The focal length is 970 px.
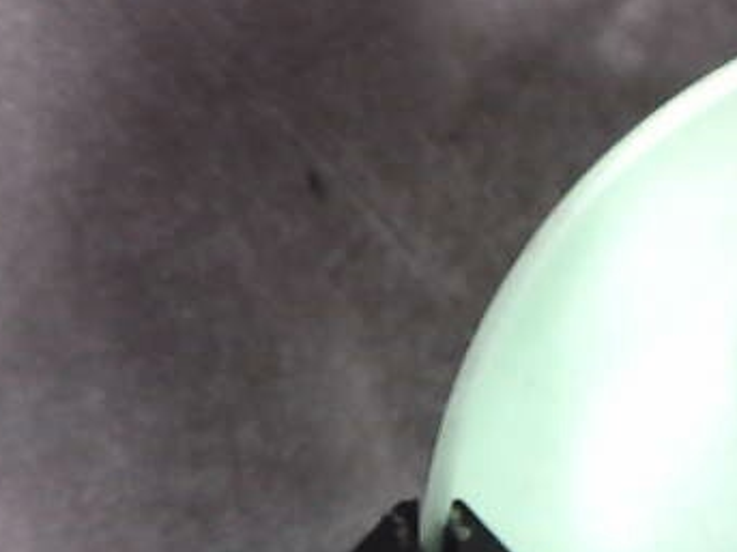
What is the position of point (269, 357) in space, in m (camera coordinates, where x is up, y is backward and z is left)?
(-0.016, -0.191, 0.019)

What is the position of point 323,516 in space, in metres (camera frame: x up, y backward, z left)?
(-0.047, -0.189, 0.009)

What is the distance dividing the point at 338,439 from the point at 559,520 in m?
0.05

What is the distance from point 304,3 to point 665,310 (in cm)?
9.0

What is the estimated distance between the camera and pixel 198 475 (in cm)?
18.9

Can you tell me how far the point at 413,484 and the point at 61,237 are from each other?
8.3 centimetres

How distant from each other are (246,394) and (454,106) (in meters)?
0.07

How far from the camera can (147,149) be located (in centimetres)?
19.2

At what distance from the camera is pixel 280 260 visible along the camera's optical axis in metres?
0.19

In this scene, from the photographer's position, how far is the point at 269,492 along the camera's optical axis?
7.46 inches

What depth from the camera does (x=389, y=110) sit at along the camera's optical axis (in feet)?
0.63

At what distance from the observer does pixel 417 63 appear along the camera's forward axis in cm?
19.3

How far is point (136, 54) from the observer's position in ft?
0.63

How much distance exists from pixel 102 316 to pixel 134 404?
18 millimetres

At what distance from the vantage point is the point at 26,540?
0.619 ft

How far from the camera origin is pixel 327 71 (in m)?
0.19

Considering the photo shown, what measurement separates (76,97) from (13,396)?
5.8 cm

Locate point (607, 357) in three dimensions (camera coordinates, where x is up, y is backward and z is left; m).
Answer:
(-0.014, -0.169, -0.042)
